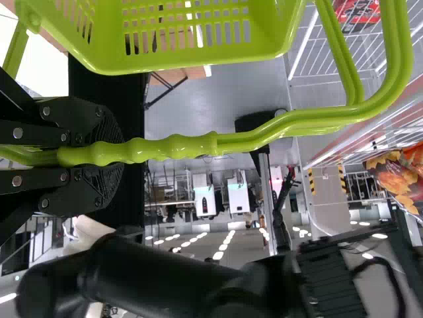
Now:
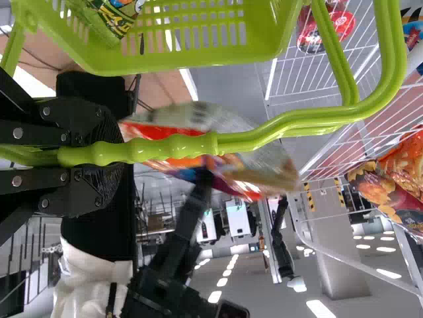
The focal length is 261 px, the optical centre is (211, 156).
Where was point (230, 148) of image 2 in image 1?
moved
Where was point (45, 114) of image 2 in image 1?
on the gripper
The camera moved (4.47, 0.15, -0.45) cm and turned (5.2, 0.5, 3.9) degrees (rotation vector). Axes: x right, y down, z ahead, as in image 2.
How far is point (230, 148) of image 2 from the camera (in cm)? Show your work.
Match in image 1: it moved, so can't triangulate
Estimated depth ≈ 15.0 cm
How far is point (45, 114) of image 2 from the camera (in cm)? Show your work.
Match in image 1: it moves with the camera, so can't triangulate
Estimated depth ≈ 12.8 cm
